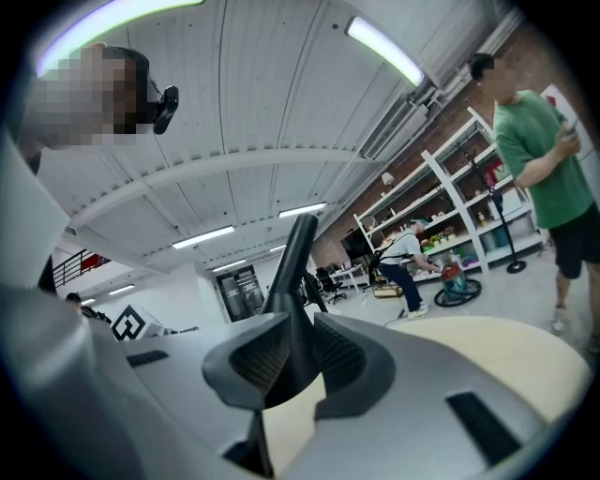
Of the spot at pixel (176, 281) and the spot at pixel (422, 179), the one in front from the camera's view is the spot at pixel (422, 179).
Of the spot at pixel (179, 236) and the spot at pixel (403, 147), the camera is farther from the spot at pixel (179, 236).
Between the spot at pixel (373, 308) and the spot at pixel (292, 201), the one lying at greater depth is the spot at pixel (292, 201).
